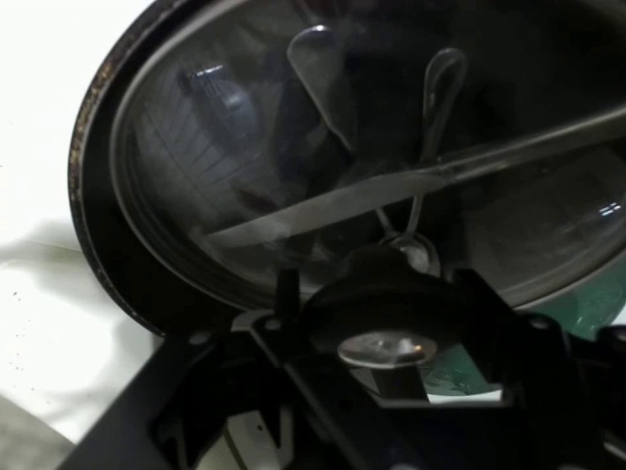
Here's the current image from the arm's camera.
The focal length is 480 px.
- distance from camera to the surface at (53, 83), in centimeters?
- 25.3 cm
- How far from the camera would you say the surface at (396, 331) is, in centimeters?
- 14.9 cm
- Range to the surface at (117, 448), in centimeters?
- 8.1 cm
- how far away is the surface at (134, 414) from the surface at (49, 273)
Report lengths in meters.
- 0.216 m
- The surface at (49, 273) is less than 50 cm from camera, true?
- yes
